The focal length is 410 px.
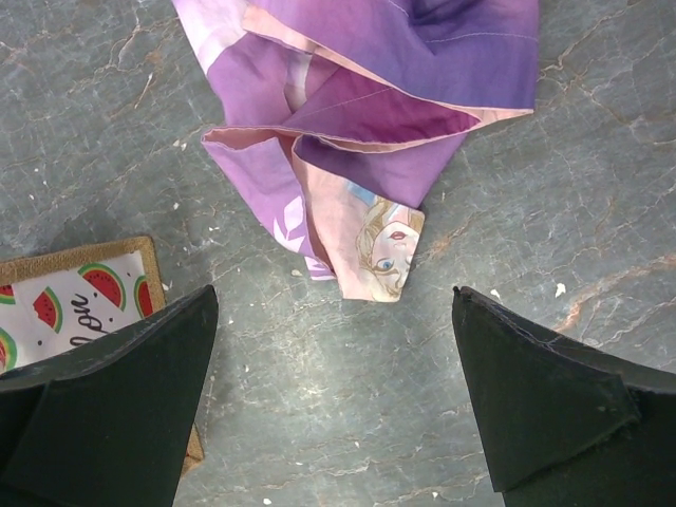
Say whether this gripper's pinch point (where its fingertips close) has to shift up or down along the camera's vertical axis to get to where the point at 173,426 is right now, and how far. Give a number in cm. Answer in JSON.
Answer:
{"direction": "down", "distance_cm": 3.0}

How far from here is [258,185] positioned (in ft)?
0.912

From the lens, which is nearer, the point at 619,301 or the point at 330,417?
the point at 619,301

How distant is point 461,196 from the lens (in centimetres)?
31.8

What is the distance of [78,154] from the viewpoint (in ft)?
1.228

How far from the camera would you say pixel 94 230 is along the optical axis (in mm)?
383

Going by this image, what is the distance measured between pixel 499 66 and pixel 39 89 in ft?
1.284

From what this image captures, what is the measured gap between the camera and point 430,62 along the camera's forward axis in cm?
25.0

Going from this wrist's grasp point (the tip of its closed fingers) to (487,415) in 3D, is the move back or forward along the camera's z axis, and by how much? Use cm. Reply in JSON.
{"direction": "back", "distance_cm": 3.3}

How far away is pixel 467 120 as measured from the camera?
289 mm

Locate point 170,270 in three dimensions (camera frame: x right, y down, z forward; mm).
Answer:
(-152, 15, 374)

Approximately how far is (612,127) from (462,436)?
26.7cm

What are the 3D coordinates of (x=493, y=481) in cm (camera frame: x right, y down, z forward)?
(4.3, 6.2, 11.2)

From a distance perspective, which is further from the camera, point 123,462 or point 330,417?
point 330,417

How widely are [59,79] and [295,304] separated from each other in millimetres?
293

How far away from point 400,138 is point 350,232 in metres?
0.078

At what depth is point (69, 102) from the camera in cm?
36.8

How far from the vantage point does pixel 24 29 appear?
36.5 cm

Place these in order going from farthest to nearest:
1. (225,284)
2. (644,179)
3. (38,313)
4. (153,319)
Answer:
1. (225,284)
2. (644,179)
3. (38,313)
4. (153,319)

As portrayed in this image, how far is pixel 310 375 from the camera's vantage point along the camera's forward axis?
364 mm

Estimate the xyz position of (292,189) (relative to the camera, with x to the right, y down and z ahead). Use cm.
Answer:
(-3.1, -4.4, 27.6)

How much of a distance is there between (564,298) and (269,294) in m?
0.237

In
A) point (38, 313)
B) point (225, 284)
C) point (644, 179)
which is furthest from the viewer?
point (225, 284)

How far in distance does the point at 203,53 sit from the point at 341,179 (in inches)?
5.95

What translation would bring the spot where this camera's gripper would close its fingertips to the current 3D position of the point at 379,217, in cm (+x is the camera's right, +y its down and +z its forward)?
(3.3, -4.5, 16.0)

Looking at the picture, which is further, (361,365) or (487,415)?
(361,365)

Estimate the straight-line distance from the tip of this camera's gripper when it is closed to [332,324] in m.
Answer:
0.208
